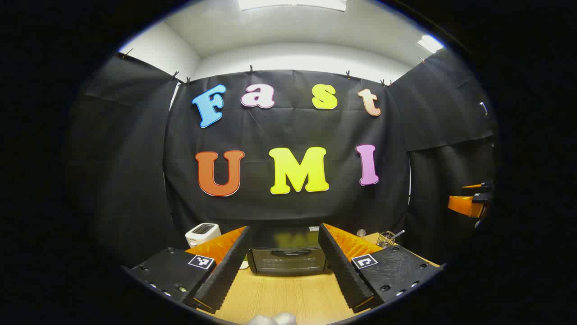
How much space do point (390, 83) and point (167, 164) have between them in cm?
190.4

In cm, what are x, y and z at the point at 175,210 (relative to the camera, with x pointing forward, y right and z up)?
(66.0, -69.5, -31.5)

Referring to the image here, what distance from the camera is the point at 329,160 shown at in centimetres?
80.4

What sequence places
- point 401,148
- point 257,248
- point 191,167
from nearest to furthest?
point 257,248 → point 191,167 → point 401,148

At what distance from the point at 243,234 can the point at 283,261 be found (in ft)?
1.267

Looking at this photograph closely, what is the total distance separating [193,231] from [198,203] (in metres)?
0.234

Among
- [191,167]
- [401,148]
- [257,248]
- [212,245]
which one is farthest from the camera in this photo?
[401,148]

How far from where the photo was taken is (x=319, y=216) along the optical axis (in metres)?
0.735

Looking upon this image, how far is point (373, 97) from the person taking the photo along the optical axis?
0.845 metres

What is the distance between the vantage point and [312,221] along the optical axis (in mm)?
728

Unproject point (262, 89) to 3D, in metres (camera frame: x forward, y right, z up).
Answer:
(0.818, -0.162, 0.573)

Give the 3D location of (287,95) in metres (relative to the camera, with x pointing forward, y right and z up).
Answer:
(0.827, 0.007, 0.513)

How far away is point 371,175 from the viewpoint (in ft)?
2.567

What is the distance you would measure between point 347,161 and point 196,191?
2.983 feet

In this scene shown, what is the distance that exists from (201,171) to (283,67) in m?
1.022

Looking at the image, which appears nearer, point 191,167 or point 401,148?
point 191,167

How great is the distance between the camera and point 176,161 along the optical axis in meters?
0.672

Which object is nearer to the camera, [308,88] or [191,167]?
[191,167]

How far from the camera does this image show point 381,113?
0.835 m

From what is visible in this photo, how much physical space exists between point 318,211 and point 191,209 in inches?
28.89

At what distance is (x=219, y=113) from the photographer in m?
0.779

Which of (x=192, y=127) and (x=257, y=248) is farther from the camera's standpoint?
(x=192, y=127)

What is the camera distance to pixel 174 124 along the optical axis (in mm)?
687
